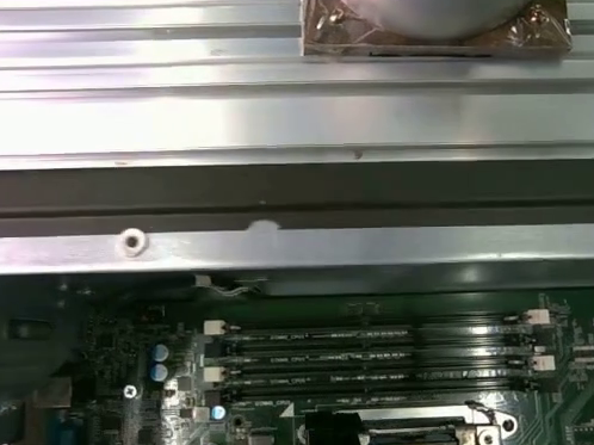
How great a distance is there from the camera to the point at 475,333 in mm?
225

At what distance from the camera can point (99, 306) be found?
0.22 meters

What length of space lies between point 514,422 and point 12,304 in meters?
0.22

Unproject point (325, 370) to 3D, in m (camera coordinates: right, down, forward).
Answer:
(0.013, 0.071, 0.222)

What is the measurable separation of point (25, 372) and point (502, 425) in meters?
0.20

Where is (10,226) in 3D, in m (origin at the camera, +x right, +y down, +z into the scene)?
(-0.051, 0.001, 0.084)

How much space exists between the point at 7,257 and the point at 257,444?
0.16m

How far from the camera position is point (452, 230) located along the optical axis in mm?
84

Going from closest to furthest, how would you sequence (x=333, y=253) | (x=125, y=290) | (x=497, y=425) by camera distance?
(x=333, y=253), (x=125, y=290), (x=497, y=425)

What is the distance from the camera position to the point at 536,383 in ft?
0.68

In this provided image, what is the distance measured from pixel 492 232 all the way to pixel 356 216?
0.03m

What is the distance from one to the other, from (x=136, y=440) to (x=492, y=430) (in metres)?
0.17

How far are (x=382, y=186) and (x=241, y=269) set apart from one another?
0.096 ft

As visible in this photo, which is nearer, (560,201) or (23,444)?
(560,201)

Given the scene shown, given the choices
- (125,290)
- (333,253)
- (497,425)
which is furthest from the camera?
(497,425)

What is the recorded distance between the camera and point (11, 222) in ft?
0.28

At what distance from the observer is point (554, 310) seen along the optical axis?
0.755ft

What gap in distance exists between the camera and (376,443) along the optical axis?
209 mm

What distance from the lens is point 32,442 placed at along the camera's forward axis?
19.4 centimetres

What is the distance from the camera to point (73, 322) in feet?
0.58

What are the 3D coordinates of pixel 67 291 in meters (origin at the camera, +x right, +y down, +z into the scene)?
(-0.083, 0.025, 0.170)

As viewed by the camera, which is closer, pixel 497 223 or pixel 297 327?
pixel 497 223
